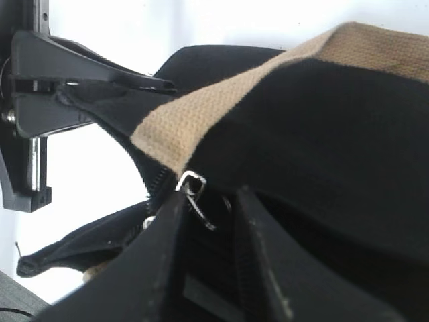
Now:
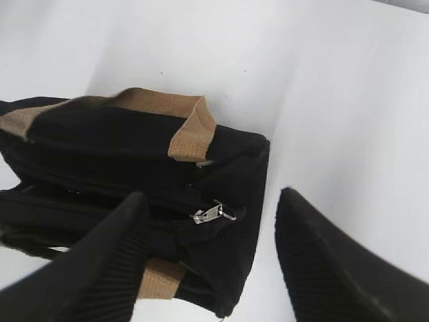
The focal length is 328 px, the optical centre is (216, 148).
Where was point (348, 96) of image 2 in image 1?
out of view
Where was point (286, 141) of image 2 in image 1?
out of view
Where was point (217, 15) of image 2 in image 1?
out of view
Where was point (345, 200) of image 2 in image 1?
out of view
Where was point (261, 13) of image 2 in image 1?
out of view
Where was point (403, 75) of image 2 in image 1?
out of view
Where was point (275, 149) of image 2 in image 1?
out of view
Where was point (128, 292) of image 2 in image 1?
on the gripper
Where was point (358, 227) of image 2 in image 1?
out of view
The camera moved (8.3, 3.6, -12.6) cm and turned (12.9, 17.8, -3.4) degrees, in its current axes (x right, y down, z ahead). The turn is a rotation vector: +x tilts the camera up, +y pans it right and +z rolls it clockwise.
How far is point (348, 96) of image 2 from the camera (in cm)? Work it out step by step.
In image 1: out of view, so can't triangulate
Estimated depth ≈ 37.7 cm
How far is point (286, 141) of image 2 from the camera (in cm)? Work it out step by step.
In image 1: out of view, so can't triangulate
Estimated depth ≈ 38.4 cm
